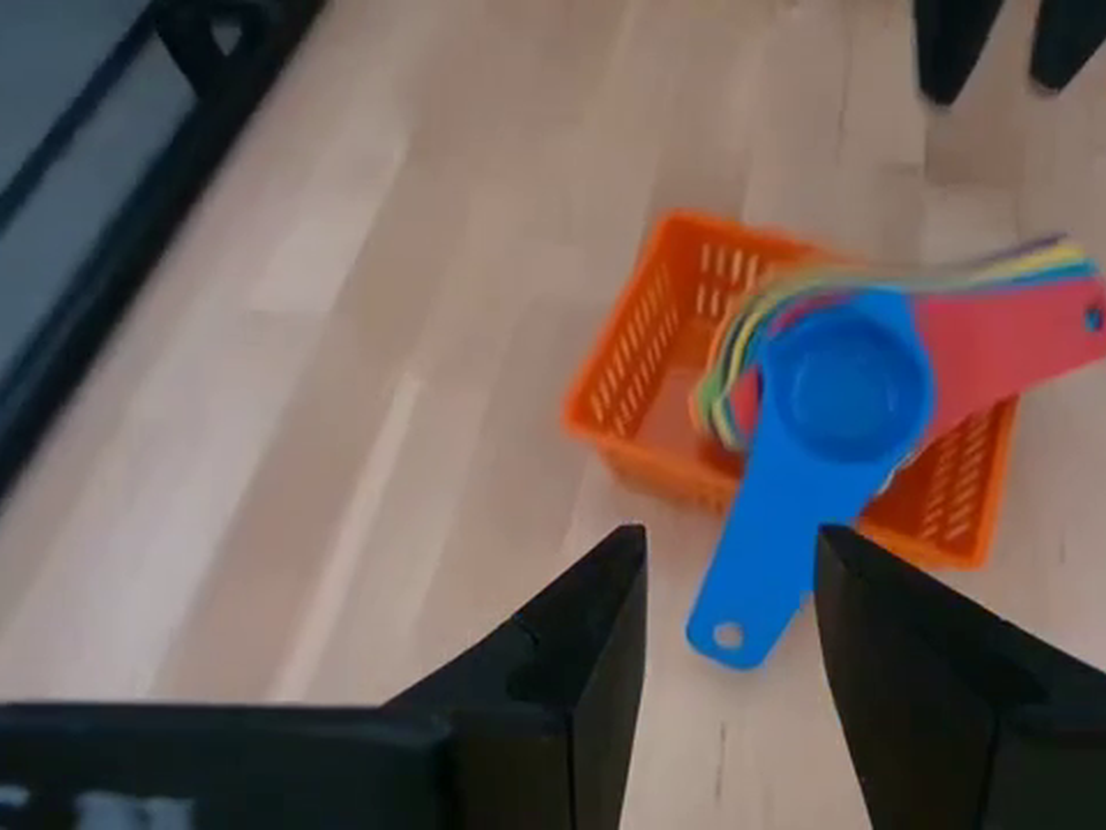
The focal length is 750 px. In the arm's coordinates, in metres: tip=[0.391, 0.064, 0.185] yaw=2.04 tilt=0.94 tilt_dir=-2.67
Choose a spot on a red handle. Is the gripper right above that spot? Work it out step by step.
Red handle: pixel (1021, 346)
Going straight down, the gripper lands at: (693, 768)
Gap right in the image: about 0.112 m
Gap up in the image: about 0.117 m
Image right, in the arm's axes = (cos(yaw), sin(yaw)) = (cos(2.04), sin(2.04)) = (-0.452, 0.892)
Image up, in the arm's axes = (-sin(yaw), cos(yaw)) = (-0.892, -0.452)
Move = gap right * image right + gap up * image up = 0.112 * (-0.452, 0.892) + 0.117 * (-0.892, -0.452) = (-0.155, 0.047) m
Target = tip + move = (0.391, 0.064) + (-0.155, 0.047) = (0.236, 0.111) m
Distance to move = sqrt((-0.155)^2 + 0.047^2) = 0.162 m
Lined up (within 0.02 m)? 0.162 >= 0.02, so no
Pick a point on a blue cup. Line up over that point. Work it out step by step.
Blue cup: pixel (851, 386)
Going straight down, the gripper lands at: (693, 768)
Gap right in the image: about 0.052 m
Gap up in the image: about 0.102 m
Image right, in the arm's axes = (cos(yaw), sin(yaw)) = (cos(2.04), sin(2.04)) = (-0.452, 0.892)
Image up, in the arm's axes = (-sin(yaw), cos(yaw)) = (-0.892, -0.452)
Move = gap right * image right + gap up * image up = 0.052 * (-0.452, 0.892) + 0.102 * (-0.892, -0.452) = (-0.114, 0.000) m
Target = tip + move = (0.391, 0.064) + (-0.114, 0.000) = (0.277, 0.064) m
Distance to move = sqrt((-0.114)^2 + 0.000^2) = 0.114 m
Lined up before moving (within 0.02 m)? 0.114 >= 0.02, so no
